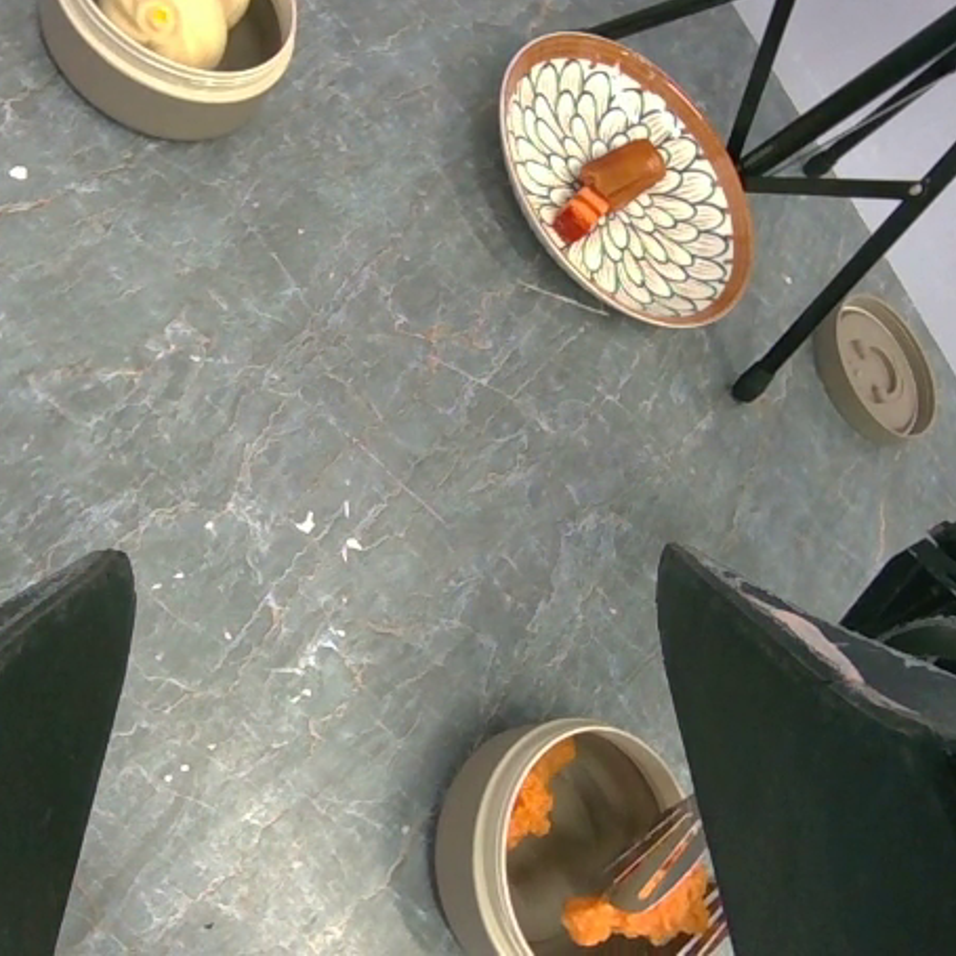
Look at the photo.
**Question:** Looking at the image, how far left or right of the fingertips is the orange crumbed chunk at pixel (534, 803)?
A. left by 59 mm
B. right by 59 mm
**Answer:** B

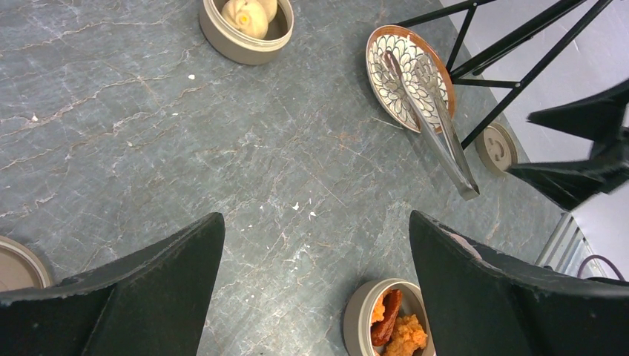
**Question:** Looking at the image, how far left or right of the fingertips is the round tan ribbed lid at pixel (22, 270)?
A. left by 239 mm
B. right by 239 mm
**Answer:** A

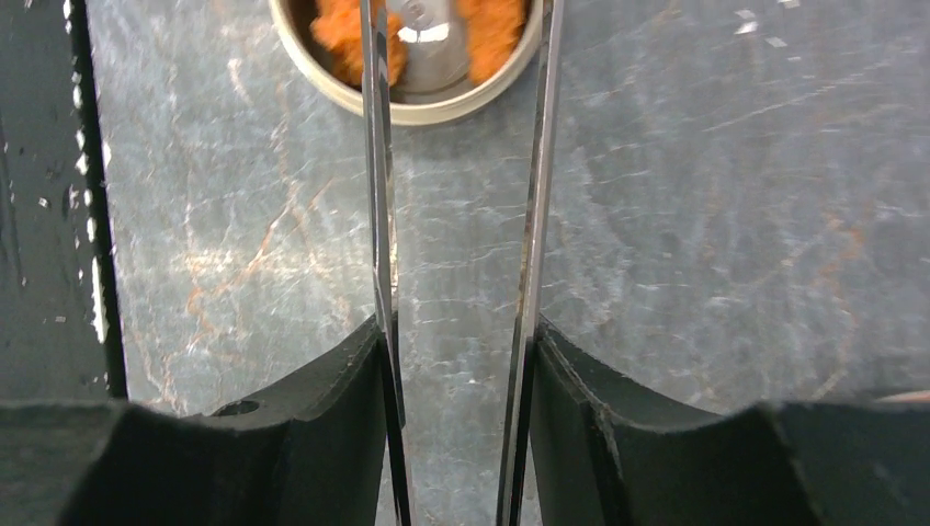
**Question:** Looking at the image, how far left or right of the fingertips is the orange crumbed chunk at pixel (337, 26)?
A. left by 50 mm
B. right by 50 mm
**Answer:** A

